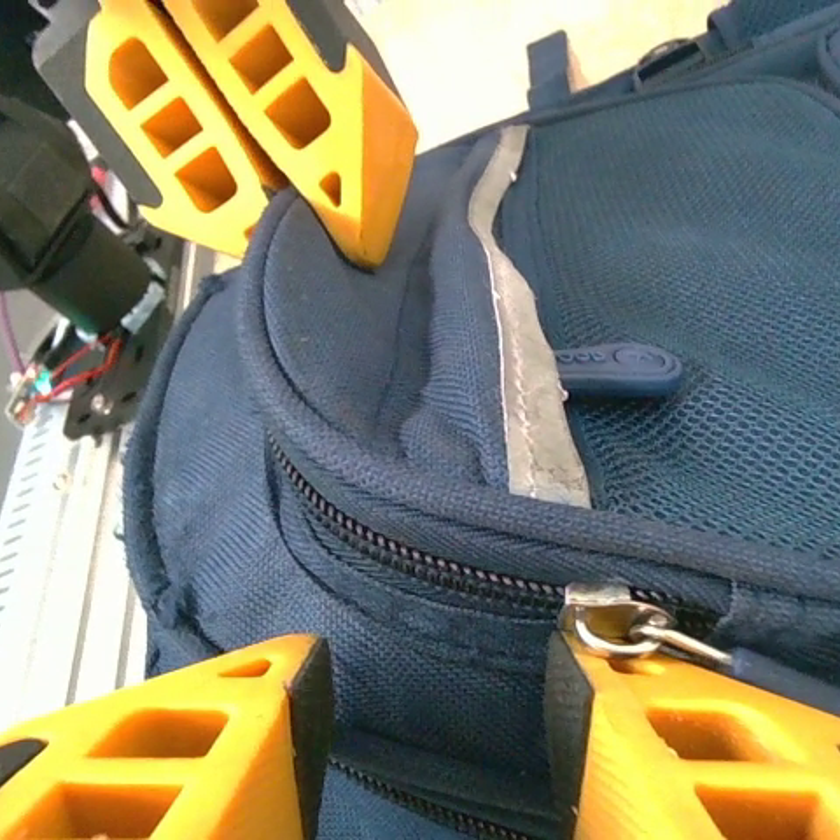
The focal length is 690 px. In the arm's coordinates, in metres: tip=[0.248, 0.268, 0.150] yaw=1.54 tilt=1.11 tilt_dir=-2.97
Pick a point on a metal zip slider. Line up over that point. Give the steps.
Metal zip slider: pixel (625, 622)
Spot straight below the gripper: (442, 664)
Error right in the picture ~ 0.026 m
Error up in the picture ~ 0.002 m
Picture right, in the arm's axes = (cos(yaw), sin(yaw)) = (cos(1.54), sin(1.54)) = (0.031, 1.000)
Picture up, in the arm's axes = (-sin(yaw), cos(yaw)) = (-1.000, 0.031)
Move = error right * picture right + error up * picture up = 0.026 * (0.031, 1.000) + 0.002 * (-1.000, 0.031) = (-0.001, 0.026) m
New position = tip + move = (0.248, 0.268) + (-0.001, 0.026) = (0.247, 0.294) m
Length of the move = sqrt((-0.001)**2 + 0.026**2) = 0.026 m
Lined up before moving (within 0.02 m)? 0.026 >= 0.02, so no
